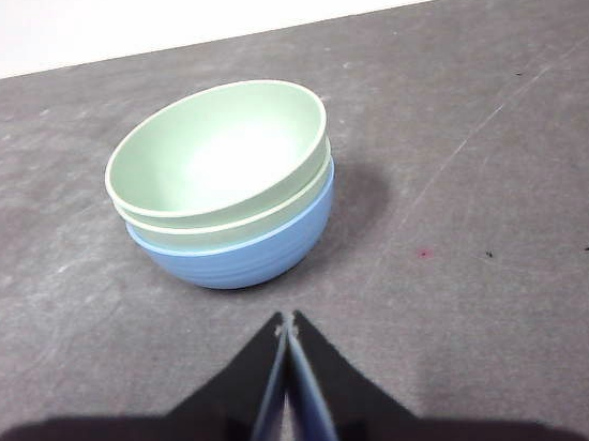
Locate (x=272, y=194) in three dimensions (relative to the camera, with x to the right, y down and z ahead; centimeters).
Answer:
(-1.1, -1.3, 24.5)

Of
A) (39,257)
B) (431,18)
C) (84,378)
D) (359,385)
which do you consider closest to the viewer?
(359,385)

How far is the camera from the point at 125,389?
0.266 meters

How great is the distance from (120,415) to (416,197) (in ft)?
0.761

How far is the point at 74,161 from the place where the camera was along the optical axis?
519 millimetres

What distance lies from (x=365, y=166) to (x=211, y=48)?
0.440 metres

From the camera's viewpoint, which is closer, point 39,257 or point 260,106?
point 260,106

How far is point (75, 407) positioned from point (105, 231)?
0.167 m

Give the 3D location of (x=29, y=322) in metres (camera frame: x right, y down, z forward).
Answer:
(-0.179, 0.069, 0.325)

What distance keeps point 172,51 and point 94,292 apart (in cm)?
52.6

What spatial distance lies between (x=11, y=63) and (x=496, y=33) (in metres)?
0.772

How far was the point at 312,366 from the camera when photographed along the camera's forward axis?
0.096 m

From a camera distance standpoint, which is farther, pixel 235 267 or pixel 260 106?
pixel 260 106

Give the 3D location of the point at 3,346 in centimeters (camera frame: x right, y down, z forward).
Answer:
(-18.9, 8.2, 31.2)

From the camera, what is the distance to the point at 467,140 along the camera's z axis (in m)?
0.382

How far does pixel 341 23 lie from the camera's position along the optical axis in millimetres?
682

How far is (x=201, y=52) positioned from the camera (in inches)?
28.26

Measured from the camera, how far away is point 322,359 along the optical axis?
3.92 inches

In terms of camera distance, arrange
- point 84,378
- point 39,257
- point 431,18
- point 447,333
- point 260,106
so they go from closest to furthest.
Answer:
point 447,333
point 84,378
point 260,106
point 39,257
point 431,18

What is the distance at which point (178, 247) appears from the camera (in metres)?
0.257

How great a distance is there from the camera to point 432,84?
1.554 feet

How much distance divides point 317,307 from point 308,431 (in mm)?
187
